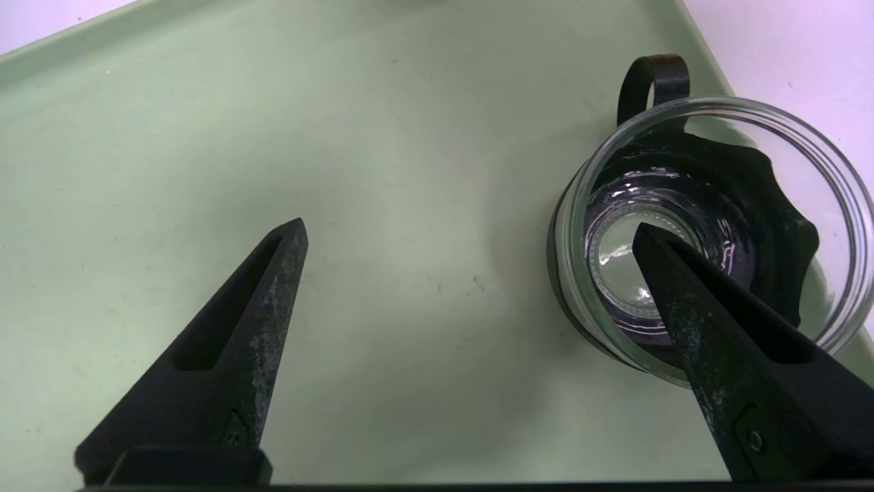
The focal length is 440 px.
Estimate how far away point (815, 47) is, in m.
0.172
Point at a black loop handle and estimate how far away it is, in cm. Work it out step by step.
Location: (657, 70)
Endpoints: (619, 95), (686, 67)
Apparent size = sqrt((686 - 619)**2 + (95 - 67)**2) = 73 px
True size ~ 2.3 cm
Depth = focal length * true size / apparent size = 440 * 2.3 / 73 = 13.9 cm
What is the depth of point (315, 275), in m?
0.167
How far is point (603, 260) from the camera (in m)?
0.160
